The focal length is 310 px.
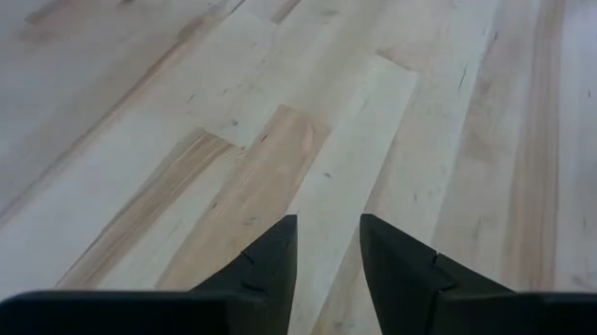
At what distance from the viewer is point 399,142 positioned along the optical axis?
0.750ft

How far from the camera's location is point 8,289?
0.161m

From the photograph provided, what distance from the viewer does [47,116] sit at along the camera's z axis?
0.698 ft

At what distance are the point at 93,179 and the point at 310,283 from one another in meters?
0.149

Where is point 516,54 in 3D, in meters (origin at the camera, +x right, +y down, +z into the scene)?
(0.206, -0.108, 0.289)

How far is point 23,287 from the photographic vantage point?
16.2cm

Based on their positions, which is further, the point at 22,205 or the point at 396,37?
the point at 396,37

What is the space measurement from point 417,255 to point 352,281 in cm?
11.4

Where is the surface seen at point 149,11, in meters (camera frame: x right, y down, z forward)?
(-0.129, -0.136, 0.272)

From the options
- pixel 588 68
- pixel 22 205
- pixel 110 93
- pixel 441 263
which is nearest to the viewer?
pixel 441 263

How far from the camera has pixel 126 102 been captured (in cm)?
22.4

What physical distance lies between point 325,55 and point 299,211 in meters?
0.142

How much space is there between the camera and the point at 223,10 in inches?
11.08

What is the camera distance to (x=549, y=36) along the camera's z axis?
0.307 metres

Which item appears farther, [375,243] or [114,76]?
[114,76]

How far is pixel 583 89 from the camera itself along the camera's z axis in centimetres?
27.5

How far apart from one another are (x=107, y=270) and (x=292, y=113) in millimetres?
153

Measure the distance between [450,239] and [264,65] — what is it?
18.9cm

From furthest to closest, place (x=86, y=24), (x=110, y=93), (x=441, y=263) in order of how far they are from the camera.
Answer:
(x=86, y=24) > (x=110, y=93) > (x=441, y=263)

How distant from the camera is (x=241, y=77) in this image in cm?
24.5

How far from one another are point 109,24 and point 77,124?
10.2cm

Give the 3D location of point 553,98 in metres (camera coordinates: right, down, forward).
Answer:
(0.223, -0.061, 0.266)

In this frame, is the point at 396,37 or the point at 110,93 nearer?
the point at 110,93
